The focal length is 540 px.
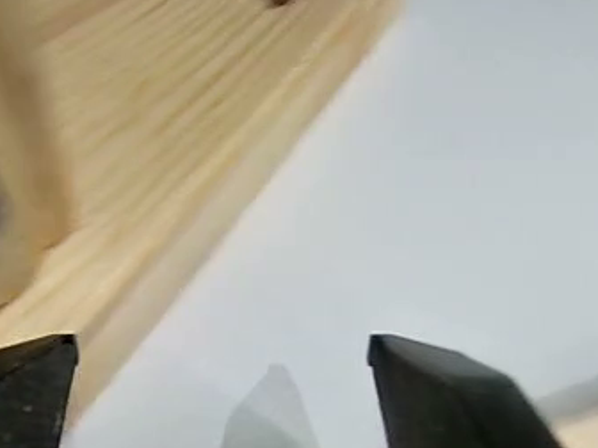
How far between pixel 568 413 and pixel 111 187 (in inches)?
5.20

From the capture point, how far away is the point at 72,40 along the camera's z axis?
0.595 ft

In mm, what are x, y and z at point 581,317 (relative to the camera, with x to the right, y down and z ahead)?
(77, 26, 155)

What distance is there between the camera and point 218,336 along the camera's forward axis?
5.77 inches

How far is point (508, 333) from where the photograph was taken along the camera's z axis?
0.15 m

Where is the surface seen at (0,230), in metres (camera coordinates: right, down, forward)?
(-0.062, 0.001, 0.110)

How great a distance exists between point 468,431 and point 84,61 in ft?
0.53

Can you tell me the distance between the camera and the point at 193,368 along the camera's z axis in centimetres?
14.0

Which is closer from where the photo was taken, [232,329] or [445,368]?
[445,368]

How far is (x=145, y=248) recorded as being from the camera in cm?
13.4

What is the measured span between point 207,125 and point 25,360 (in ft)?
0.33

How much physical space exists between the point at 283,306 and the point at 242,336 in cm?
1.5

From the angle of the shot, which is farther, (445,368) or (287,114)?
(287,114)

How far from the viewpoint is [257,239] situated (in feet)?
0.55

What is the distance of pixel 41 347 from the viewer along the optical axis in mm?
84

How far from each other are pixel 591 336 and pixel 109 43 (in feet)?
0.55

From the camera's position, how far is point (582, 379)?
0.14 metres

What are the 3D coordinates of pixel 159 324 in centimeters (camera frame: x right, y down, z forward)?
(-3.9, 2.8, 14.7)

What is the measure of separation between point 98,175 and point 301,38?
0.08 metres

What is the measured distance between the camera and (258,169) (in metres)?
0.17
